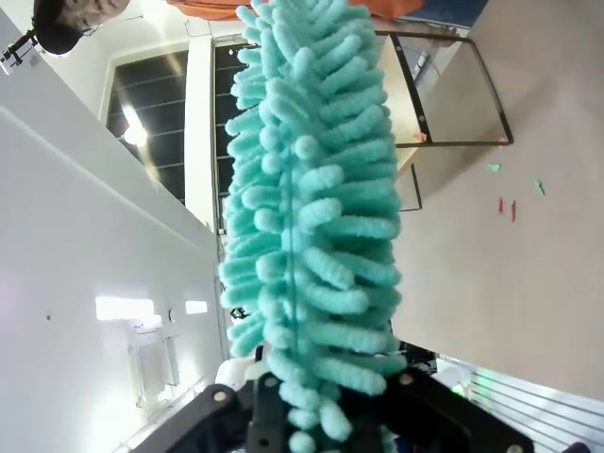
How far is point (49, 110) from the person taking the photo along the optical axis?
163.2 centimetres

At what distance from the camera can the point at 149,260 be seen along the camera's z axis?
10.392 ft

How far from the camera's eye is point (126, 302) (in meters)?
2.612

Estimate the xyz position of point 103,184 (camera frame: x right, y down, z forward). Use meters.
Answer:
(-1.607, -0.392, 2.403)

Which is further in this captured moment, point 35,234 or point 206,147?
point 206,147

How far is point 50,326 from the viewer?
1578mm

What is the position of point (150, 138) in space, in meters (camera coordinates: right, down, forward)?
(-2.774, -1.735, 5.628)

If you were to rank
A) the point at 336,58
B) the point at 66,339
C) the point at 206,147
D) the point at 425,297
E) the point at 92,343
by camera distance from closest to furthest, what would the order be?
1. the point at 336,58
2. the point at 425,297
3. the point at 66,339
4. the point at 92,343
5. the point at 206,147

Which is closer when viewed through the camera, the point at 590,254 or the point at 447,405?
the point at 447,405

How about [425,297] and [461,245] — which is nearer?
[461,245]

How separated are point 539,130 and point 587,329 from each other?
0.892ft

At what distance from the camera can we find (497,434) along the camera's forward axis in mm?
68

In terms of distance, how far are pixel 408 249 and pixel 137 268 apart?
2.675 meters

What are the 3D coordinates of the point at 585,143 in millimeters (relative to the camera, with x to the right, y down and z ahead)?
(335, -105, 289)

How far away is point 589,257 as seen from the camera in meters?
0.305

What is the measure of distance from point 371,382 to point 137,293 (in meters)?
3.170

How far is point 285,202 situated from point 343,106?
0.122ft

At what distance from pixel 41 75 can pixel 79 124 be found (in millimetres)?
570

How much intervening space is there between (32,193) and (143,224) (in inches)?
62.98

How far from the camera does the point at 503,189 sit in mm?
480

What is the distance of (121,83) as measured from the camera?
17.623 ft

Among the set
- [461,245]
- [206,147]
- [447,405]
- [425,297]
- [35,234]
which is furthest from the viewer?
[206,147]

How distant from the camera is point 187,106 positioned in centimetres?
580.2
